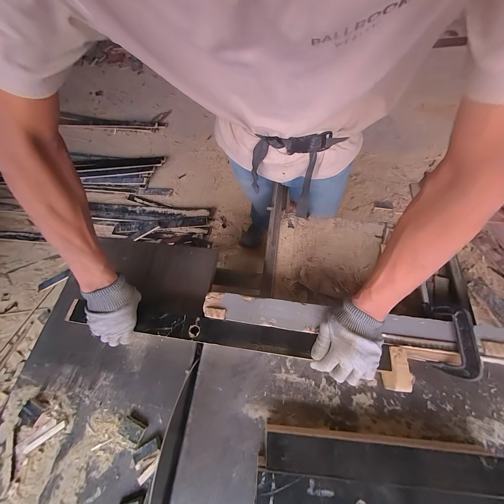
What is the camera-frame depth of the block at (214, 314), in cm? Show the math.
Edges: (203, 311), (225, 315)
Physical span across the line of sight ≈ 4.6 cm
Apparent span = sqrt((225 - 203)^2 + (315 - 311)^2) = 22 px
Focal length ≈ 210 px
Distance = focal length * physical span / apparent span = 210 * 4.6 / 22 = 43.9 cm
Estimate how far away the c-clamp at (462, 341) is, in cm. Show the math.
Edges: (460, 308), (460, 377)
Physical span across the line of sight ≈ 13.1 cm
Apparent span = 377 - 308 = 69 px
Distance = focal length * physical span / apparent span = 210 * 13.1 / 69 = 39.9 cm
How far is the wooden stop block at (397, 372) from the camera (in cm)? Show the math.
Edges: (398, 346), (398, 392)
Physical span across the line of sight ≈ 8.9 cm
Apparent span = 392 - 346 = 46 px
Distance = focal length * physical span / apparent span = 210 * 8.9 / 46 = 40.6 cm
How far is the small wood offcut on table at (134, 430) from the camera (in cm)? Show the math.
Edges: (120, 423), (143, 436)
Physical span across the line of sight ≈ 5.0 cm
Apparent span = sqrt((143 - 120)^2 + (436 - 423)^2) = 26 px
Distance = focal length * physical span / apparent span = 210 * 5.0 / 26 = 40.4 cm
